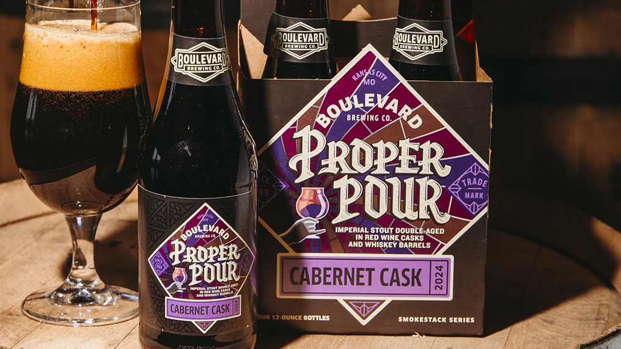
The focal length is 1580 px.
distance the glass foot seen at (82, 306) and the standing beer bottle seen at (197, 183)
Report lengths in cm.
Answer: About 13.4 cm
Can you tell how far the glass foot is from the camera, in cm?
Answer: About 89.6 cm
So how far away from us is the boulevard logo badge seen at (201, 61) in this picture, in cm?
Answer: About 82.5 cm
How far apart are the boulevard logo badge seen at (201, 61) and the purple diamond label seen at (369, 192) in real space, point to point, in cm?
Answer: About 11.6 cm
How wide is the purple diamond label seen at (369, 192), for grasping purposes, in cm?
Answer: About 11.9 cm
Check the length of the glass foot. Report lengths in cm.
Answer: About 6.6 cm
